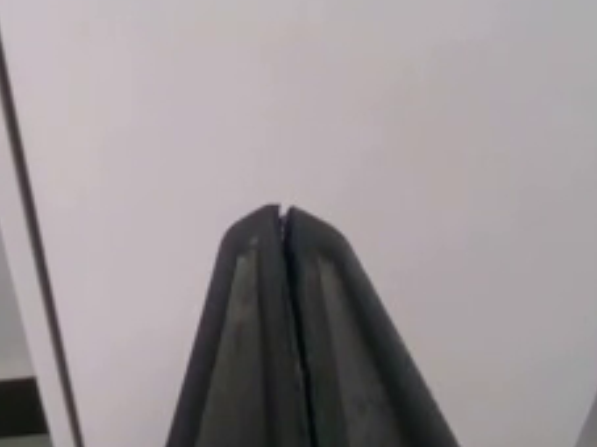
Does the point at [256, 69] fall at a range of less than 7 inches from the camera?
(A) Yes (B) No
(B)
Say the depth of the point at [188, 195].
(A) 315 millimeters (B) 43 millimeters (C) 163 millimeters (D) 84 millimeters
(A)
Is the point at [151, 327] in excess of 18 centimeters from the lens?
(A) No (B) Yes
(B)
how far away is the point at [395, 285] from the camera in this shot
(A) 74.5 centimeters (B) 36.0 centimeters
(B)
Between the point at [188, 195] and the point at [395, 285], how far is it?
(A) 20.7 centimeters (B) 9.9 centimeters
(B)
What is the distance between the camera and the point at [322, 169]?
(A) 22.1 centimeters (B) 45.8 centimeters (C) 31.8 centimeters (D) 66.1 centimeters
(C)
